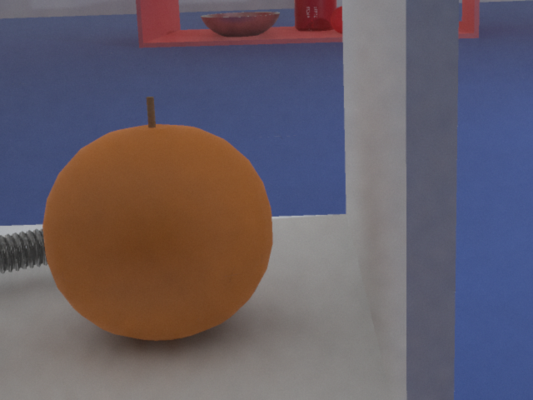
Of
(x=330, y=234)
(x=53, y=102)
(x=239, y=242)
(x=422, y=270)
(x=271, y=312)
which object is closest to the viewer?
(x=422, y=270)

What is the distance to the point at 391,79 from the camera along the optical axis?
0.789 feet

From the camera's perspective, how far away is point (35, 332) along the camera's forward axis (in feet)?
1.07

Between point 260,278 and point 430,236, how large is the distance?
0.326ft

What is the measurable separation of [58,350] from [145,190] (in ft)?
0.23

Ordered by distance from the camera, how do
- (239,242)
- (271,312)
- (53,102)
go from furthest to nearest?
1. (53,102)
2. (271,312)
3. (239,242)

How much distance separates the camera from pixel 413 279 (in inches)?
8.75

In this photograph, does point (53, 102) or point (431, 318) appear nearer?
point (431, 318)

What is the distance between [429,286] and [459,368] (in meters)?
0.10

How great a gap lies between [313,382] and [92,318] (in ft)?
0.25

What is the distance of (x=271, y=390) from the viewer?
276 mm

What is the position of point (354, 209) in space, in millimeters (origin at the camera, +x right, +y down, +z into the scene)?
(38, 4, 400)

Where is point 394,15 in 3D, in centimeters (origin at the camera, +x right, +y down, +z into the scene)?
(3.2, -4.6, 22.8)

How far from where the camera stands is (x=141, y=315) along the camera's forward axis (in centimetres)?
28.8

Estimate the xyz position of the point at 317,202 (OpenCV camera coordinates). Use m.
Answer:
(0.030, 0.002, 0.530)

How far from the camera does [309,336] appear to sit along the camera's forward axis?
0.31m

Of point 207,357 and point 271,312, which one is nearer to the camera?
point 207,357

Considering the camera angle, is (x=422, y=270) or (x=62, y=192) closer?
(x=422, y=270)

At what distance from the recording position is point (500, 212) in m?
0.50

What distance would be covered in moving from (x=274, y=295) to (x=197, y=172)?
0.276ft

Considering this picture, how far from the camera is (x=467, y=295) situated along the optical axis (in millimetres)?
378

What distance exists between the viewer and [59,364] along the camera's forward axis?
30.0 centimetres

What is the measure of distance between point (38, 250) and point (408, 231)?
0.20 meters
